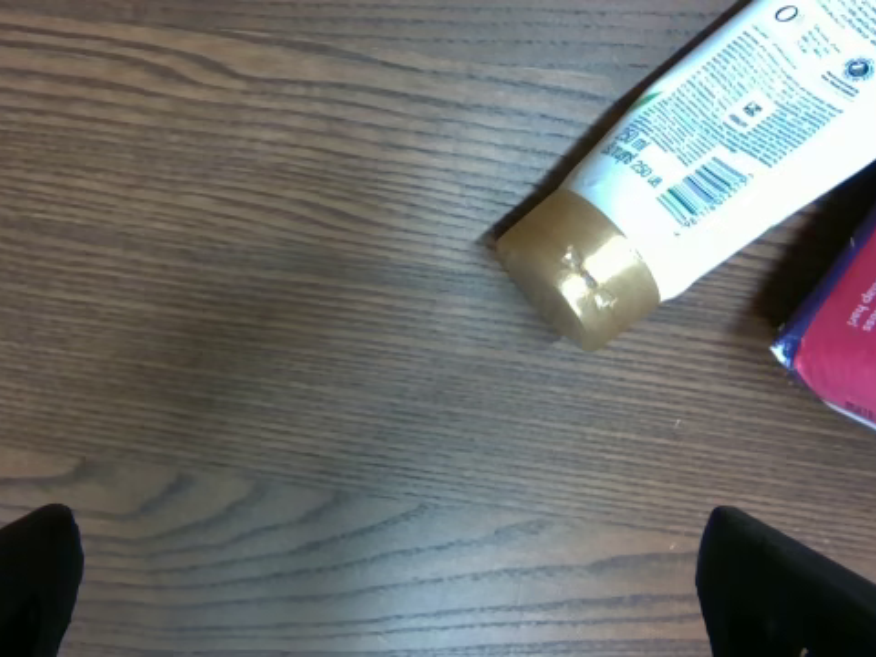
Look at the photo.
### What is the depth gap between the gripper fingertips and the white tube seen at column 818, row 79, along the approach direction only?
Close to 11.6 cm.

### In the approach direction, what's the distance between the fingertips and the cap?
Still 8.9 cm.

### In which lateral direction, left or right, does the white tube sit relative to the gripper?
For the white tube, it's right.

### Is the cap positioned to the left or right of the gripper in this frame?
Should be right.

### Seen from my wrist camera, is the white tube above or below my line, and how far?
I'd say 6.3 cm up.

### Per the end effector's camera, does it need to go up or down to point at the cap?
Up, in the camera frame.

